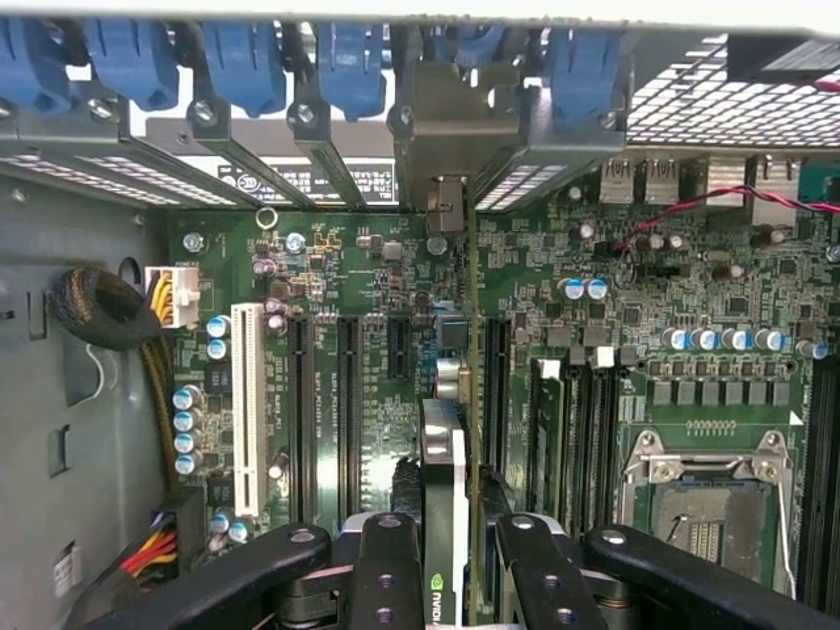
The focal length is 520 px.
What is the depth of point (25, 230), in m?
0.142
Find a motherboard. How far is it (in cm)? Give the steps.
Position in the image: (646, 370)
Edge pixels: (174, 335), (809, 402)
Span in pixels = sqrt((809 - 174)**2 + (402 - 335)**2) = 639 px
True span ~ 27.4 cm
Depth = focal length * true span / span in pixels = 520 * 27.4 / 639 = 22.3 cm
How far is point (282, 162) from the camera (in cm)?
13.1
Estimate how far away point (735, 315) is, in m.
0.219
